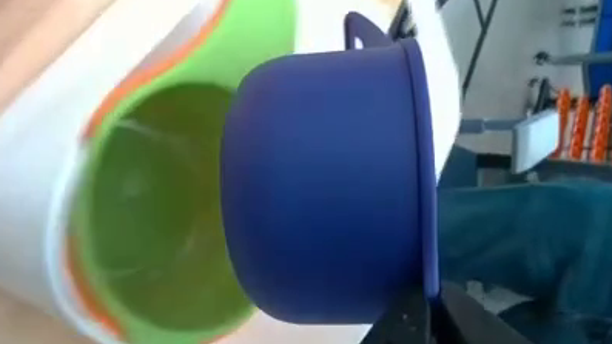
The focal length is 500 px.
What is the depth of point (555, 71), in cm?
376.3
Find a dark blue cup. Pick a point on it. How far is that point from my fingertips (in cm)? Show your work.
Where the fingertips would meet: pixel (423, 309), depth ≈ 11.0 cm
Dark blue cup: pixel (330, 210), depth ≈ 10.7 cm
Forward = object depth − fingertip depth = 10.7 − 11.0 = -0.3 cm
Right of the fingertips ≈ -2.0 cm
Down from the fingertips ≈ -2.1 cm
Distance = √(forward² + right² + down²) = √((-0.3)² + (-2.0)² + (-2.1)²) = 2.9 cm
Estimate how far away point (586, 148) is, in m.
3.392
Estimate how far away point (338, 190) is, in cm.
10.6
